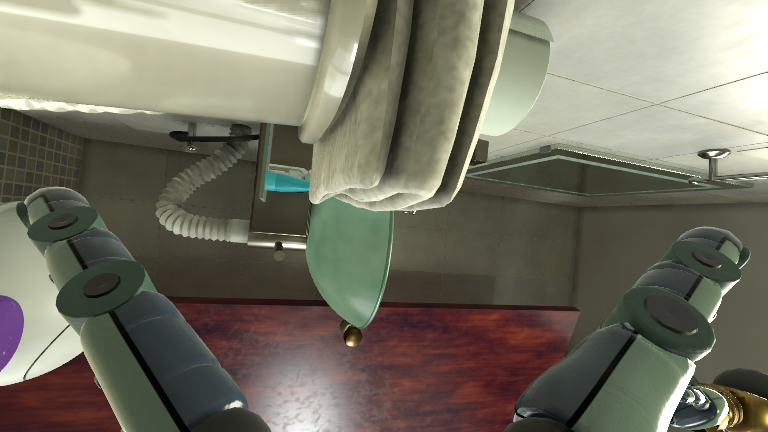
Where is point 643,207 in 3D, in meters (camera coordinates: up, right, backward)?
(0.043, 1.313, -1.718)

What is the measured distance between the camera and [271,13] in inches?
5.04

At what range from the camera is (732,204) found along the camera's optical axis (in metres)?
1.384

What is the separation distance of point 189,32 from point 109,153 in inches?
62.98

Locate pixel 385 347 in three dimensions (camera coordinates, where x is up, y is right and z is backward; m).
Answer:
(-0.444, 0.005, -1.146)

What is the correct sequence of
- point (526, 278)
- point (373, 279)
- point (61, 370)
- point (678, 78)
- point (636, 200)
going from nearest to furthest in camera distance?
point (678, 78) → point (373, 279) → point (61, 370) → point (636, 200) → point (526, 278)

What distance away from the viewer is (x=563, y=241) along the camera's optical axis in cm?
204.7

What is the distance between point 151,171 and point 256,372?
94.0 centimetres

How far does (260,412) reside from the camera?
1.092 m

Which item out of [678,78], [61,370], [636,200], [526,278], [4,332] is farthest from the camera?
[526,278]

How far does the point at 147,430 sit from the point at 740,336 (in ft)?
6.425

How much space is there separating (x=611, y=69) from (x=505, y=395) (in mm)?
1327

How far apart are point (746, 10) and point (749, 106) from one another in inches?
11.24

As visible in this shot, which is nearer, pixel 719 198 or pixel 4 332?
pixel 4 332

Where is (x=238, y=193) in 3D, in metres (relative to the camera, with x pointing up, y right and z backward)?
(0.099, -0.641, -1.497)

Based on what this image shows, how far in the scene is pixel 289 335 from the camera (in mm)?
1037

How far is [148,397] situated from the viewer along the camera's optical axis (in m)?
0.041

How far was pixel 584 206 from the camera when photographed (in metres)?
2.029

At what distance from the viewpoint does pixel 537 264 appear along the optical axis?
1.989m

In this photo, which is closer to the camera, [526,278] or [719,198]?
[719,198]

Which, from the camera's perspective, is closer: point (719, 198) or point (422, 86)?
point (422, 86)

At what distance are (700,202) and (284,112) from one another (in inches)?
73.76

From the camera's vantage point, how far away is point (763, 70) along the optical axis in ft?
1.327
